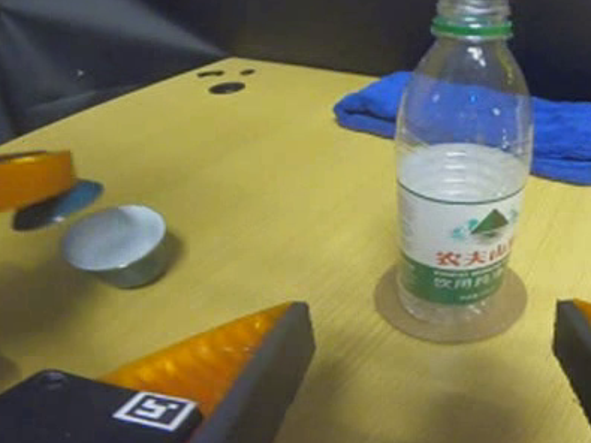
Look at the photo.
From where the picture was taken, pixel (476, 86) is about 6.6 inches away.
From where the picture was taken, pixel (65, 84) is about 30.6 inches away.
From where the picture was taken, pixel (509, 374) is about 8.5 inches away.
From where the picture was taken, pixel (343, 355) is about 10.0 inches away.
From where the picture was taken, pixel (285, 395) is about 5.0 inches away.
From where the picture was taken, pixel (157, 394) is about 4.0 inches away.
